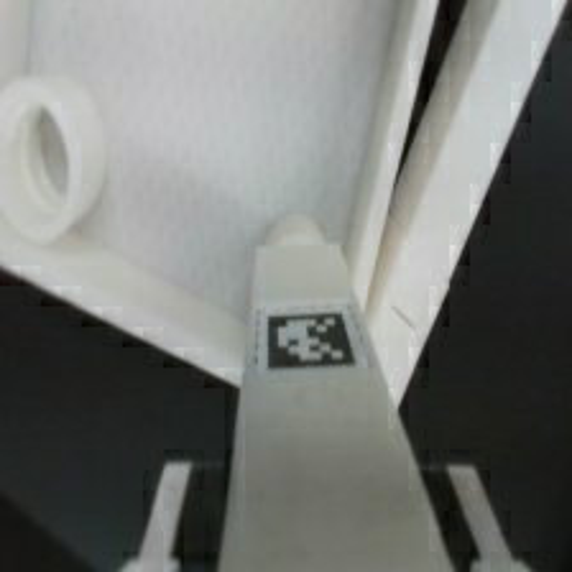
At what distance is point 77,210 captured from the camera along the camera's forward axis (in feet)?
0.52

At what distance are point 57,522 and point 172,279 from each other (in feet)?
0.32

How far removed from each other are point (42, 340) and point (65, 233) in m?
0.04

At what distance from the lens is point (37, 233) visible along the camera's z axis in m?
0.16

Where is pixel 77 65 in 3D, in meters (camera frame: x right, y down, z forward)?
(-0.088, -0.050, 0.168)

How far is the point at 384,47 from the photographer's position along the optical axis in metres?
0.17

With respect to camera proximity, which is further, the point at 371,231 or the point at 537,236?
the point at 537,236

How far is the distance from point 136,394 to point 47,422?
4.5 centimetres

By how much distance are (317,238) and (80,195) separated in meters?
0.09

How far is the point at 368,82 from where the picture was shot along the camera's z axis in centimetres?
17.1

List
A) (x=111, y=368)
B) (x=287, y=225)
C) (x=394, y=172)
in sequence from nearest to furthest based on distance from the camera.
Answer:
1. (x=394, y=172)
2. (x=287, y=225)
3. (x=111, y=368)

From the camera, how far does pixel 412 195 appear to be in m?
0.16

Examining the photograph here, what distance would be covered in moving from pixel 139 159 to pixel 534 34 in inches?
6.14

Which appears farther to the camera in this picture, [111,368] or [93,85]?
[111,368]

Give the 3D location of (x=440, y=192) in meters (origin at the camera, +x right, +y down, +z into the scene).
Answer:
(0.056, -0.019, 0.152)

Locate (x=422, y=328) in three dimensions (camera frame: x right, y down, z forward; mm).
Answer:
(52, 10, 160)

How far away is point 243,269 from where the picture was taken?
0.606 feet

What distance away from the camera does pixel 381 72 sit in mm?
171

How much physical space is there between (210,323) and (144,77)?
6.4cm

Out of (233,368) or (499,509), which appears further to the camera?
(499,509)

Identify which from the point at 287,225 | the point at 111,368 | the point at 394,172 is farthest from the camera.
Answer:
the point at 111,368

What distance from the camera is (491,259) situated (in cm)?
18.7

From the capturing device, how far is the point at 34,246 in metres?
0.16
